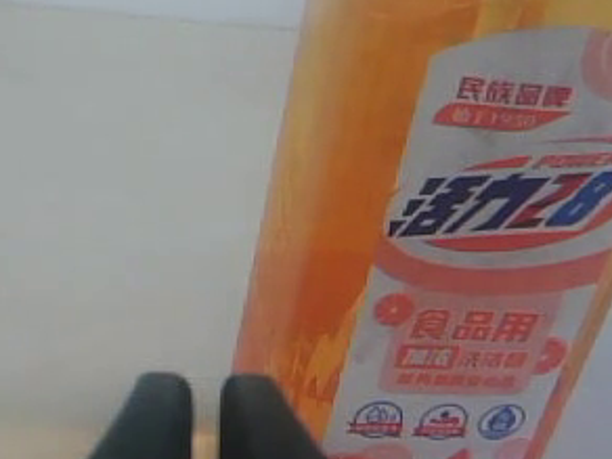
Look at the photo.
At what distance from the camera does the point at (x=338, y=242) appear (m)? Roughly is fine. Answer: Close to 0.26 m.
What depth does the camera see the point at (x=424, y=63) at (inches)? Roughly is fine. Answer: Roughly 9 in from the viewpoint.
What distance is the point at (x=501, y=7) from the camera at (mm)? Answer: Roughly 220 mm from the viewpoint.
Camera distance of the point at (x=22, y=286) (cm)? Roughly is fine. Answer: Its depth is about 43 cm.
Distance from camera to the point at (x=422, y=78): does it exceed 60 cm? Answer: no
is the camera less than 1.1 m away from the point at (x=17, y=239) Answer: yes
